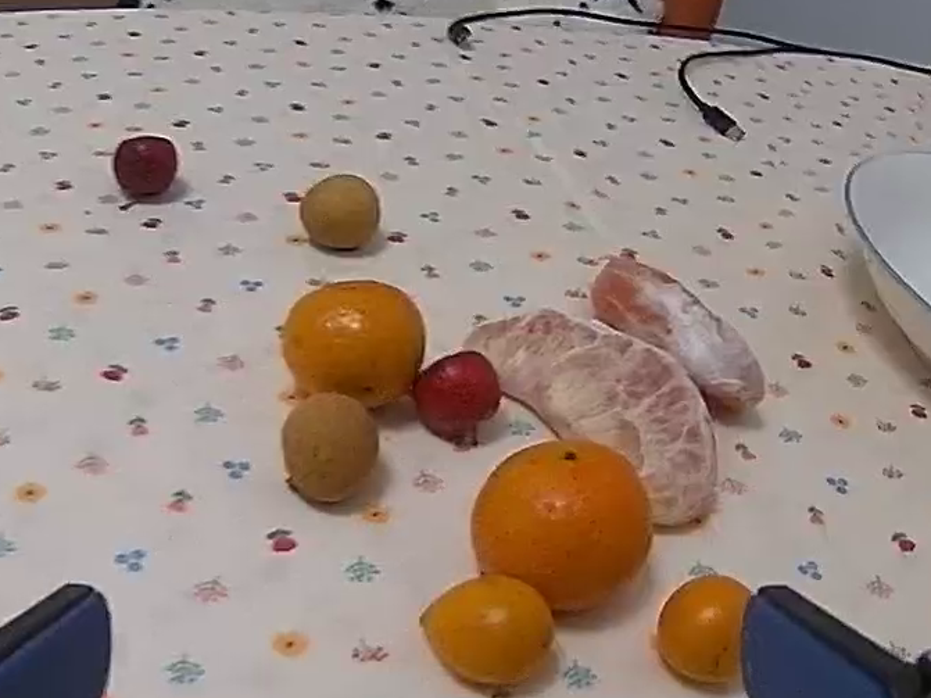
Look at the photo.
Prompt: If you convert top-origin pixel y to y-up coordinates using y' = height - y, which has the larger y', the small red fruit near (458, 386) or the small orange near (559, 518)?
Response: the small red fruit

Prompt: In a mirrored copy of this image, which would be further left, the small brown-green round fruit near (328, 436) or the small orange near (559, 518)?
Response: the small orange

